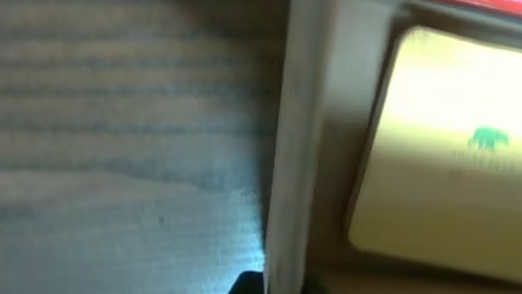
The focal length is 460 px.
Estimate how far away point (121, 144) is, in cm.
16.9
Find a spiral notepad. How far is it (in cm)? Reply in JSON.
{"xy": [490, 134], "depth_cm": 16.5}
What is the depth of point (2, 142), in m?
0.17
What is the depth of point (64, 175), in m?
0.17
